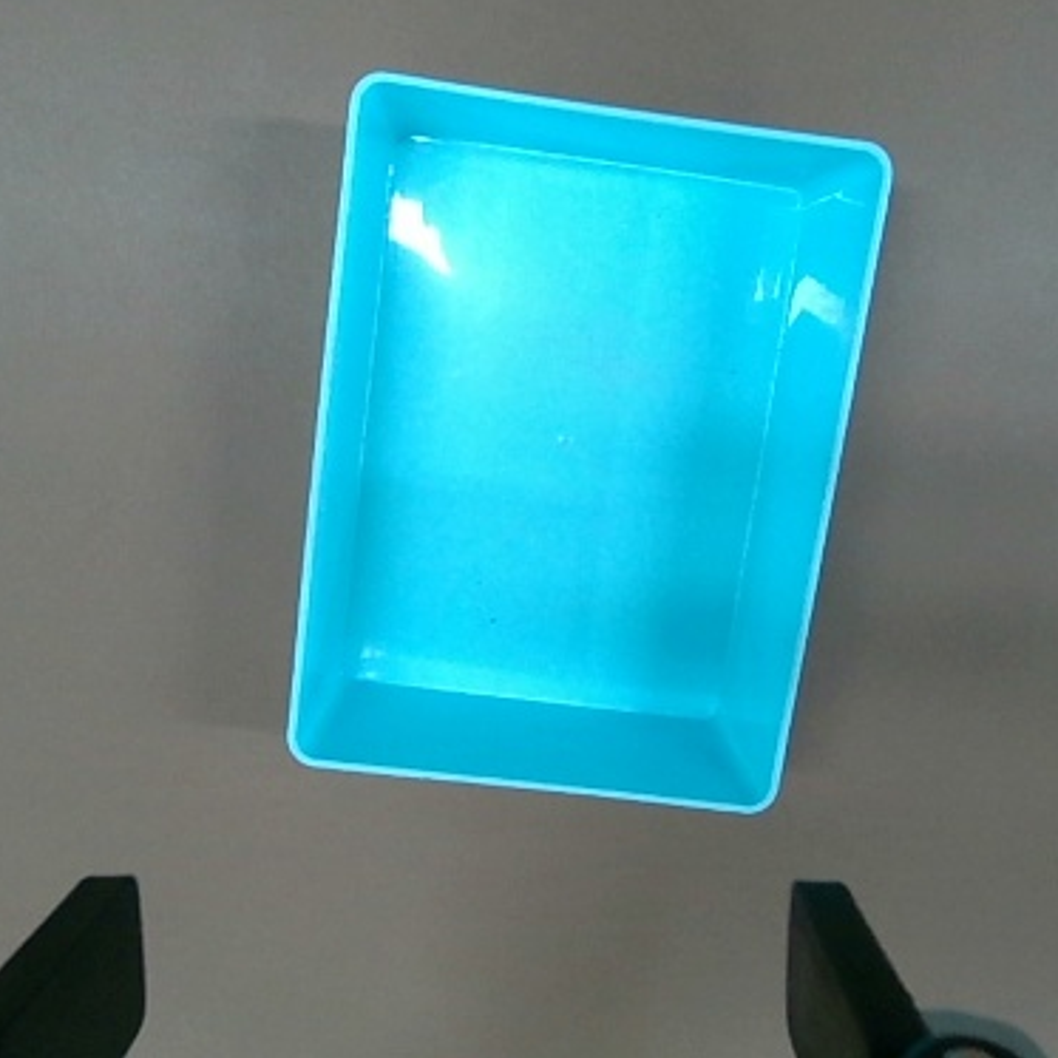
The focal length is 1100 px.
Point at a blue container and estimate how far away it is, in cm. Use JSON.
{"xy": [597, 310], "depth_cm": 59.4}
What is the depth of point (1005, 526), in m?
0.626
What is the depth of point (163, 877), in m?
0.649
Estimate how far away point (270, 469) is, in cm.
60.4
